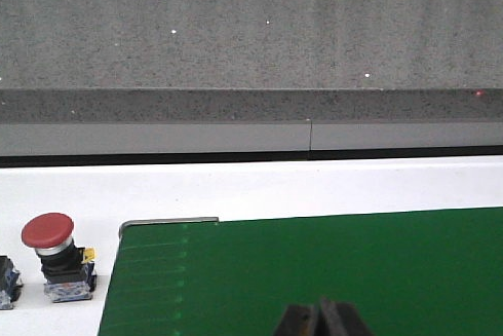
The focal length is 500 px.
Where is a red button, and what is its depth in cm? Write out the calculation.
Location: (48, 230)
Endpoints: (22, 230), (72, 230)
Span in pixels = 72 - 22 = 50 px
Actual span ≈ 3.8 cm
Depth = focal length * actual span / span in pixels = 500 * 3.8 / 50 = 38.0 cm
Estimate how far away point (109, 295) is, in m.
0.36
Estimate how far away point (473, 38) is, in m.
0.67
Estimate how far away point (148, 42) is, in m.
0.61
